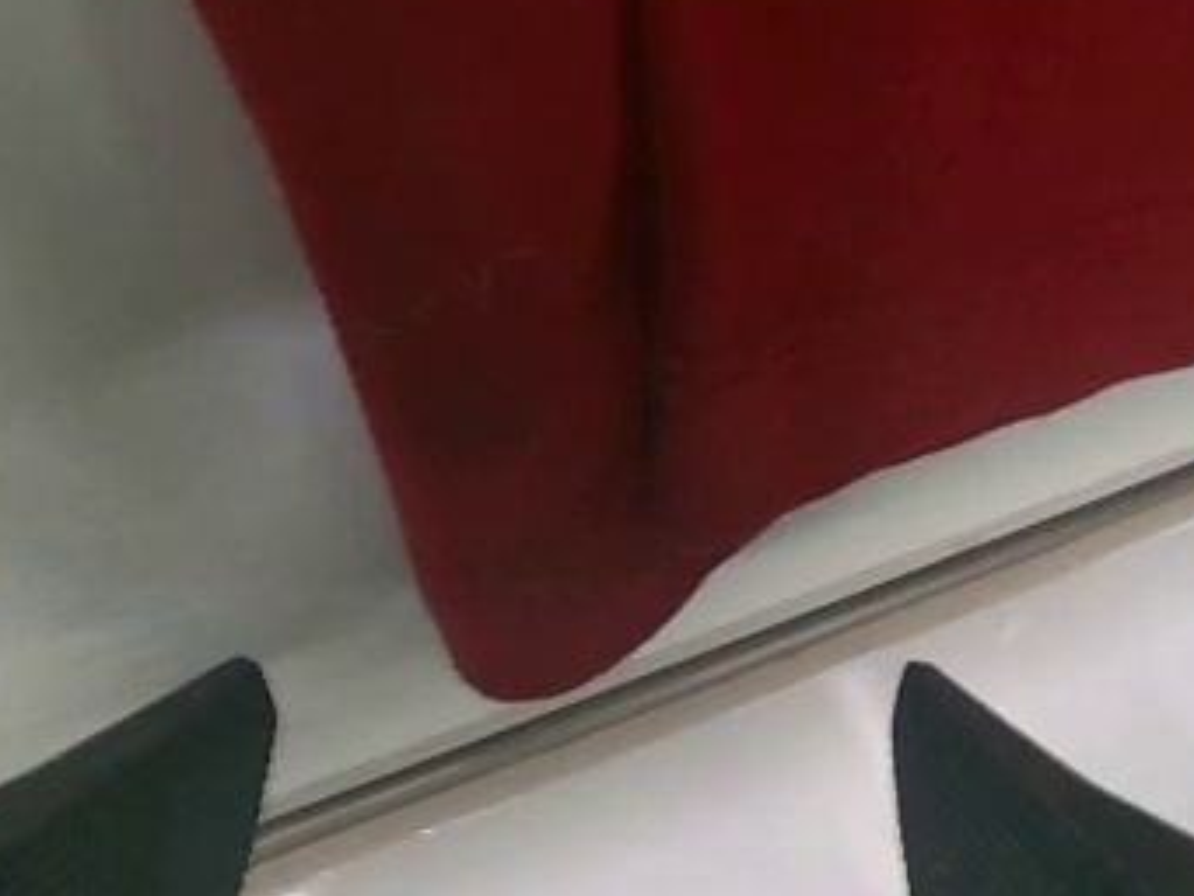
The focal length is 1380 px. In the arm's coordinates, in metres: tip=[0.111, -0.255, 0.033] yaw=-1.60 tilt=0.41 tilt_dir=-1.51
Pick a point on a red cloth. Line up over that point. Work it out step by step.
Red cloth: at (786, 75)
Going straight down, the gripper lands at: (542, 620)
Error right in the image ≈ 0.027 m
Error up in the image ≈ 0.059 m
Image right, in the arm's axes = (cos(yaw), sin(yaw)) = (cos(-1.60), sin(-1.60)) = (-0.029, -1.000)
Image up, in the arm's axes = (-sin(yaw), cos(yaw)) = (1.000, -0.029)
Move = error right × image right + error up × image up = 0.027 × (-0.029, -1.000) + 0.059 × (1.000, -0.029) = (0.058, -0.029) m
Goal = tip + move = (0.111, -0.255) + (0.058, -0.029) = (0.169, -0.284) m
Length of the move = √(0.058² + (-0.029)²) = 0.065 m
Lined up before moving (within 0.02 m)? 0.065 ≥ 0.02, so no
